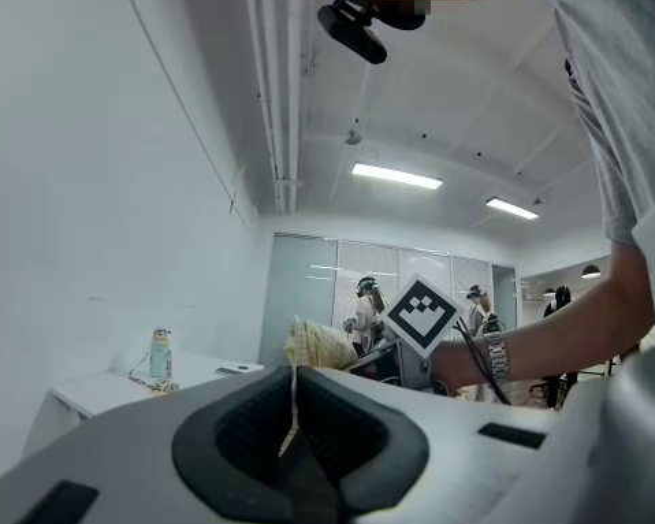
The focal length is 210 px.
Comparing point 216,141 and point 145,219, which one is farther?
point 216,141

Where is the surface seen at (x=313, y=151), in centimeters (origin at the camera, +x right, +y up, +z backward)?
(-17.7, 177.7, -309.5)

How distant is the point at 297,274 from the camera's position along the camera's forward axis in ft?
10.70

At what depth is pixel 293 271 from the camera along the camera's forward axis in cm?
325.8

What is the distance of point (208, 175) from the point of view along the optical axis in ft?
4.44

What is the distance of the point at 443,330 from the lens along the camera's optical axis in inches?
7.33

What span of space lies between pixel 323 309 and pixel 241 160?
2.40 m

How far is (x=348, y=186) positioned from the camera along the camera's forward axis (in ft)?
12.28

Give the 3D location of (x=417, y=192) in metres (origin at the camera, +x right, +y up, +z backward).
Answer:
(1.760, 1.334, -3.836)

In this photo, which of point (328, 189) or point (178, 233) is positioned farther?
point (328, 189)

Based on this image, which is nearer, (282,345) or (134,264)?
(134,264)

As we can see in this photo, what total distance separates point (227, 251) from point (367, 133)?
8.490 feet

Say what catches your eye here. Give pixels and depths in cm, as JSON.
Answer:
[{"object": "cloth", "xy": [319, 345], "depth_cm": 22.0}]

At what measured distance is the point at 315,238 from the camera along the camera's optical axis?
11.311ft

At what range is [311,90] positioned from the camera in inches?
90.45

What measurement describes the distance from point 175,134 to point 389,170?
87.29 inches

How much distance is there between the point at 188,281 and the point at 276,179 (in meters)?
1.78

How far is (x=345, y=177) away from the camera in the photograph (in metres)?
3.57
